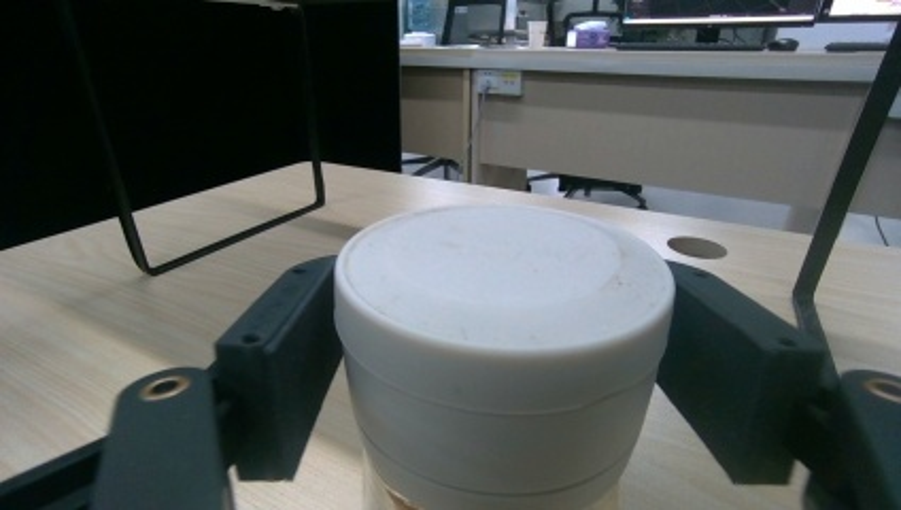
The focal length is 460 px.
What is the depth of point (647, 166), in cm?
148.7
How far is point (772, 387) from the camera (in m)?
0.07
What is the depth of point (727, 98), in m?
1.32
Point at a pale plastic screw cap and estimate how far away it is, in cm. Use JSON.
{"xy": [504, 319], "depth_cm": 6.7}
